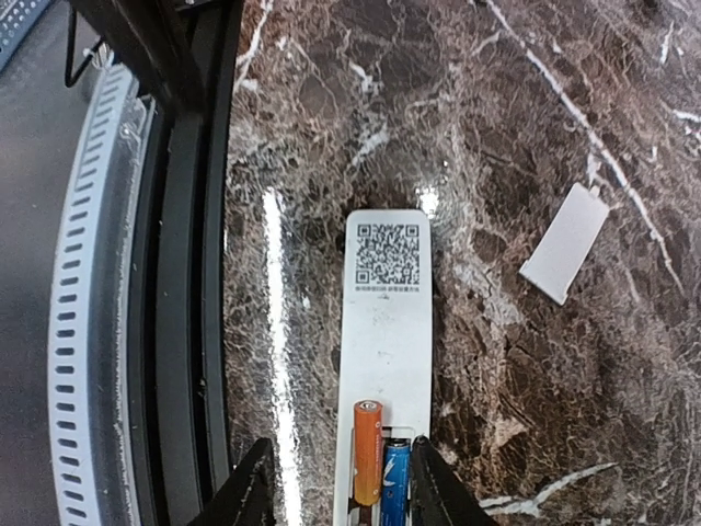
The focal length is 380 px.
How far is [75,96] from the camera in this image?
0.24 meters

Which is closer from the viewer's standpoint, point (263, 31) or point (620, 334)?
point (620, 334)

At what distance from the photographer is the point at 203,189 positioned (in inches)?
7.81

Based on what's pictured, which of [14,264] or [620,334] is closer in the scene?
[620,334]

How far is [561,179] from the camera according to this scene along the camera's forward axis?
6.70 inches

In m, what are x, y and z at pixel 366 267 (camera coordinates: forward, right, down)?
(0.149, 0.010, 0.002)

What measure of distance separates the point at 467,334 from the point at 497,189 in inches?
2.91

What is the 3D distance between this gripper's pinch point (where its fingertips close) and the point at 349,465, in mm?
45

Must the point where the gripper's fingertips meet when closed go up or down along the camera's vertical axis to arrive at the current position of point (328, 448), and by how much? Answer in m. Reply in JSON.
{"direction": "down", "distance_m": 0.029}

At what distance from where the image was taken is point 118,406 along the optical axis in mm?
163

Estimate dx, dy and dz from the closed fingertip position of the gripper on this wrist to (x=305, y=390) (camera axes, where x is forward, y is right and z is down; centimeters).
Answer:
(6.5, -1.6, 0.4)

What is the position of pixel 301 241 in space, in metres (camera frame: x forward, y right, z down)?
(0.179, -0.018, -0.011)

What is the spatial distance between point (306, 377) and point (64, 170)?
22.9cm

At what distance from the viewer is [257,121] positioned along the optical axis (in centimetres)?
20.4

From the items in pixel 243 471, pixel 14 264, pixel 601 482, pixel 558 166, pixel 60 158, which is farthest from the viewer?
pixel 60 158

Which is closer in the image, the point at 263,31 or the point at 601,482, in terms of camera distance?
the point at 601,482

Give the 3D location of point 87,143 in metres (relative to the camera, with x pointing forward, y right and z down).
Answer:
(0.221, -0.185, -0.088)

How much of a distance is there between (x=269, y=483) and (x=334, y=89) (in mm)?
199

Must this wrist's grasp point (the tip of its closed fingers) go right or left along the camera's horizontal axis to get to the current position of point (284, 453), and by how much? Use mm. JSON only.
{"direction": "left", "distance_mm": 25}

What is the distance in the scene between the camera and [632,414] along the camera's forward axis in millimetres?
132

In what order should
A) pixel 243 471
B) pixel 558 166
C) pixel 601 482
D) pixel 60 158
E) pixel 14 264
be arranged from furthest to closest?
pixel 60 158
pixel 14 264
pixel 558 166
pixel 601 482
pixel 243 471

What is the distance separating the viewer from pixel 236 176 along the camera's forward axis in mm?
195

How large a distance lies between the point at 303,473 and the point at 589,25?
0.34m

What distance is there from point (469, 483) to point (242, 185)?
18.3 cm

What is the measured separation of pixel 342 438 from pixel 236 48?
0.25 meters

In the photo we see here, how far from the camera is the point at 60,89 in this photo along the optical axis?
25.2cm

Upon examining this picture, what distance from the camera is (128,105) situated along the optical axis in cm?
22.3
